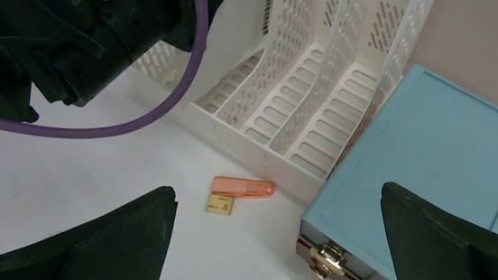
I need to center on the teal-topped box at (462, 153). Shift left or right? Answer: right
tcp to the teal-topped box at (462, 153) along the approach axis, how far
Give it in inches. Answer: 5.7
